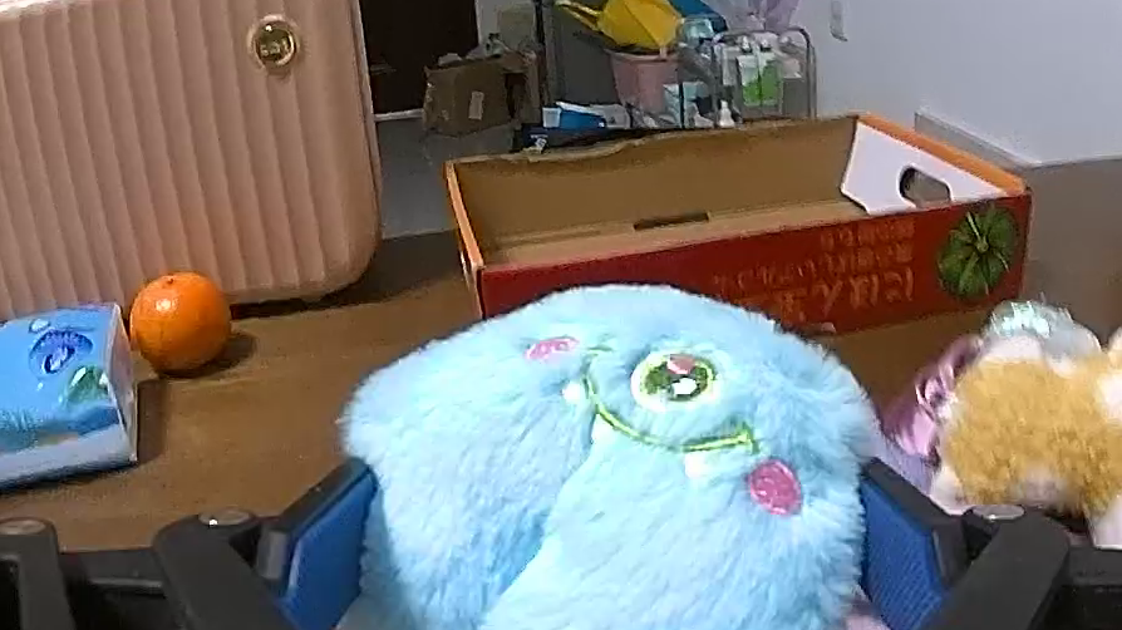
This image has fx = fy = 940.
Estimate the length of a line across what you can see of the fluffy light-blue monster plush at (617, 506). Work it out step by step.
Real span ≈ 6.9 cm
Endpoints: (377, 499), (860, 514)
Span in the image = √((860 − 377)² + (514 − 499)²) = 483 px
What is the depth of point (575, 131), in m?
2.984
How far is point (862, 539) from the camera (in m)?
0.124
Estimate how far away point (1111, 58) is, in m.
1.098
